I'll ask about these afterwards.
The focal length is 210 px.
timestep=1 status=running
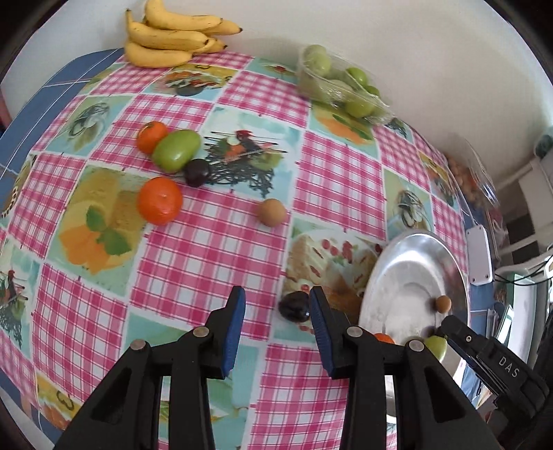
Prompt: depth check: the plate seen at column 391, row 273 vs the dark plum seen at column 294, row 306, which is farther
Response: plate

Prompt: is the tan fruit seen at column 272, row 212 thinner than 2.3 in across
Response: yes

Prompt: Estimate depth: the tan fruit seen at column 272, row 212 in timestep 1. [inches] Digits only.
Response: 7.2

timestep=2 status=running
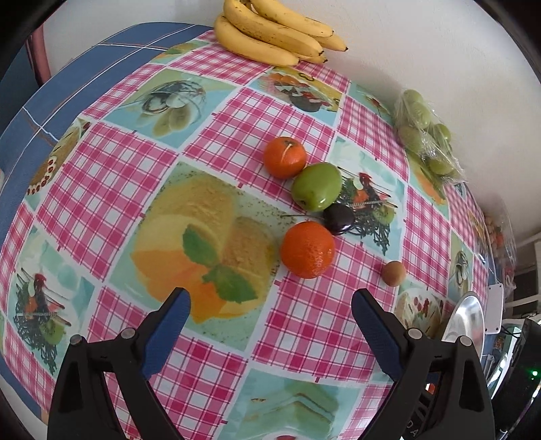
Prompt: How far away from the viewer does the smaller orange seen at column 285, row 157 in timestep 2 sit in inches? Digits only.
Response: 6.1

